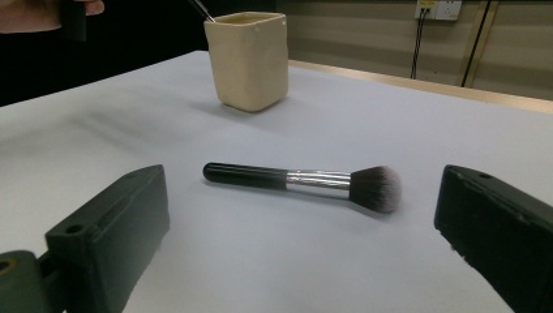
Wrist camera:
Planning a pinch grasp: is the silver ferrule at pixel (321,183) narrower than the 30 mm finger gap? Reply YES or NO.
YES

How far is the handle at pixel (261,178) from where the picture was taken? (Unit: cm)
About 23.9 cm from the camera.

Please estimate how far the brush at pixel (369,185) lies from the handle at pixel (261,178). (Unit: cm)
8.7 cm or so.

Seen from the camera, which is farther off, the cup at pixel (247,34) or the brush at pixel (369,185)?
The more distant is the cup.

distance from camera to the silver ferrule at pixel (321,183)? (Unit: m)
About 0.225 m from the camera.

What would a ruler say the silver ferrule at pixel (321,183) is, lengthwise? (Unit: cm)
Roughly 4.8 cm at its longest.

